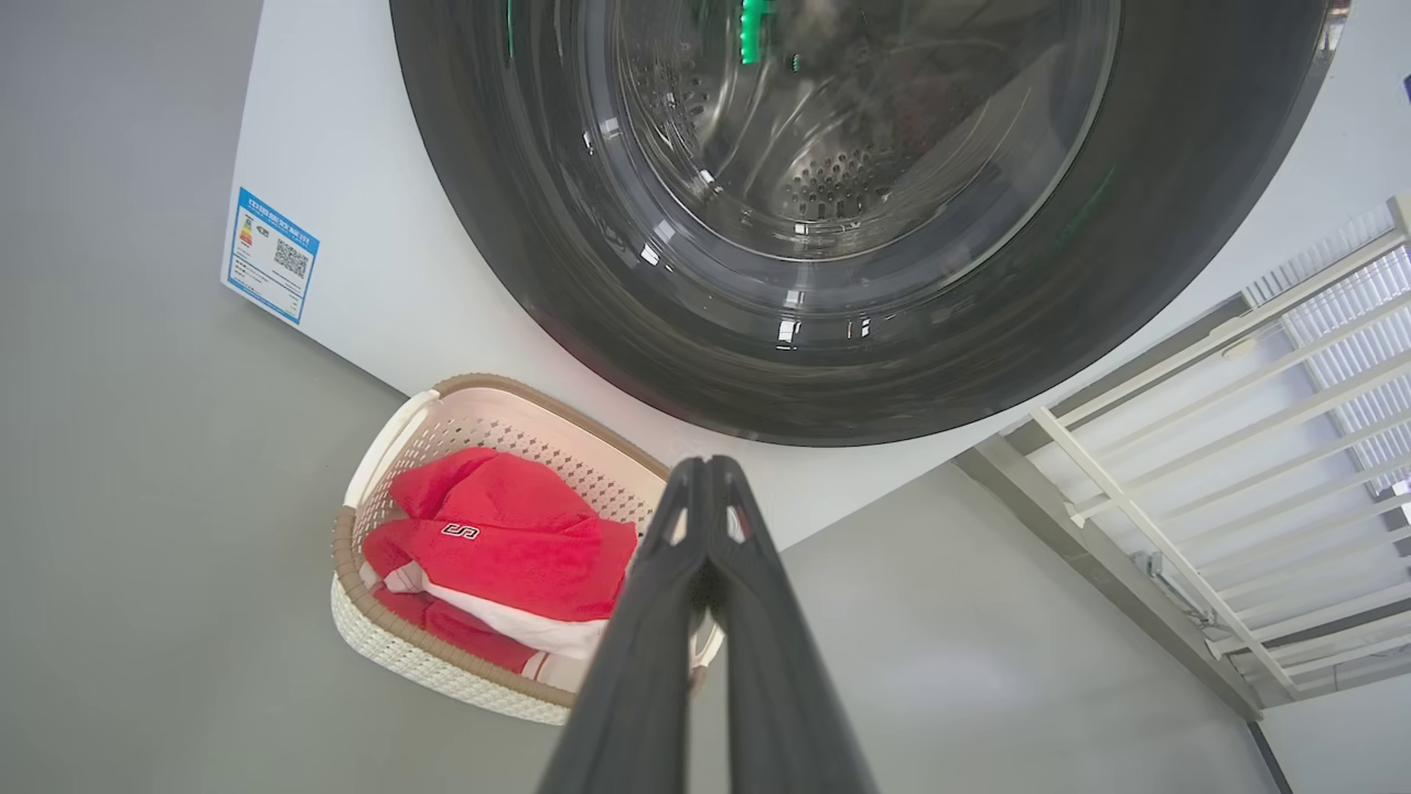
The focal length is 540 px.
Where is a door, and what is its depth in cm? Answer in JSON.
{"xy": [529, 255], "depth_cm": 35.4}
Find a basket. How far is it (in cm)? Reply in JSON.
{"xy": [379, 630], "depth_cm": 29.2}
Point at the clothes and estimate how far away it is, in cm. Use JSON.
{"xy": [508, 542], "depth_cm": 38.4}
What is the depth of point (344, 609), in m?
0.30
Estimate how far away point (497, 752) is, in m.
0.41
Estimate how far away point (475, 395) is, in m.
0.44
